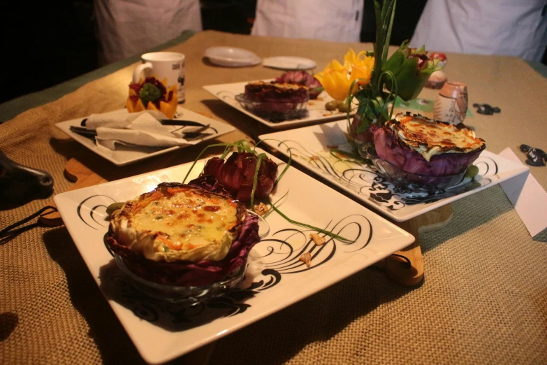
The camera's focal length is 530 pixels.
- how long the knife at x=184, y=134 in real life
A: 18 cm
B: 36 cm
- A
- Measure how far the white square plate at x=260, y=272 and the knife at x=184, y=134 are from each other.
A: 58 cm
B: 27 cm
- B
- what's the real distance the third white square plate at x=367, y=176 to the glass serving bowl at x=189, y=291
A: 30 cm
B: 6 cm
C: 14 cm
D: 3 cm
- A
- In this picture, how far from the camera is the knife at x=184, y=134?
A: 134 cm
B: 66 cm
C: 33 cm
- B
